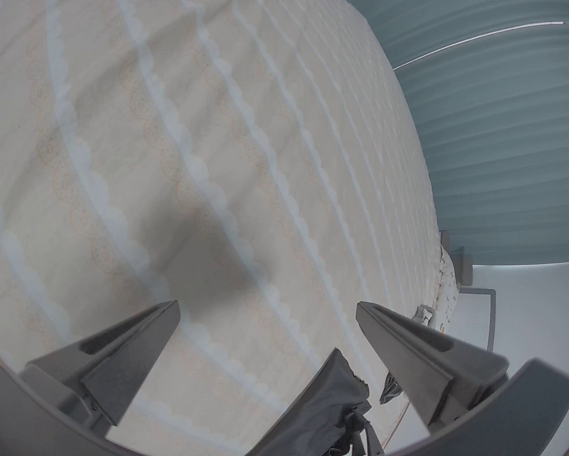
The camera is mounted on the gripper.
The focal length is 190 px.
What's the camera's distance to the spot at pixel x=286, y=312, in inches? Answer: In this image, the depth of the spot at pixel x=286, y=312 is roughly 8.1 in.
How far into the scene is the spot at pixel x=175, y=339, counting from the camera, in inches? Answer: Relative to the camera, the spot at pixel x=175, y=339 sits at a depth of 5.0 in.
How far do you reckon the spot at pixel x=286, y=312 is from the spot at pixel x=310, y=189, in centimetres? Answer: A string stretched from the spot at pixel x=286, y=312 to the spot at pixel x=310, y=189 would measure 14.5 cm.
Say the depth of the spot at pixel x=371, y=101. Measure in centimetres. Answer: The spot at pixel x=371, y=101 appears at a camera distance of 41.1 cm.
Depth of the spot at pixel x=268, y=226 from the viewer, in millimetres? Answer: The estimated depth of the spot at pixel x=268, y=226 from the camera is 190 mm.
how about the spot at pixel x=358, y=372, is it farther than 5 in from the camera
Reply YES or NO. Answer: YES
